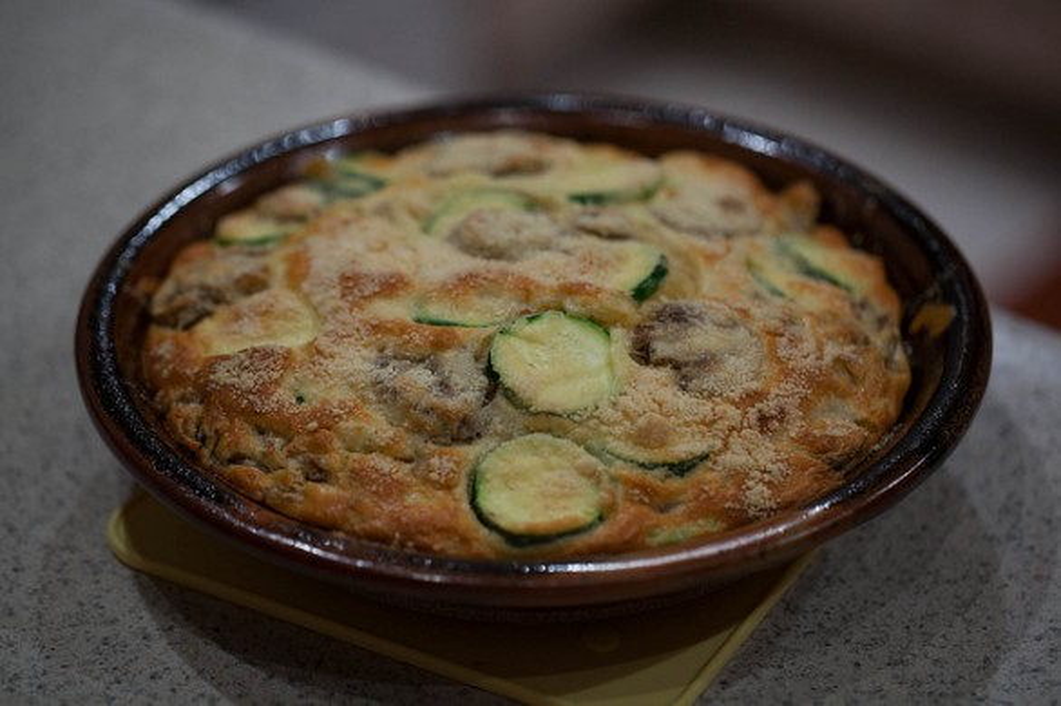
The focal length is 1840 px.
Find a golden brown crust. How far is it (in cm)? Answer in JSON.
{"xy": [431, 288], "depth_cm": 55.8}
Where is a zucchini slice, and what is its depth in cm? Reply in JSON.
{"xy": [538, 489], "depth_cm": 50.1}
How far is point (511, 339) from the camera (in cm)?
53.4
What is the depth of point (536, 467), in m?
0.505
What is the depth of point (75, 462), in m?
0.602
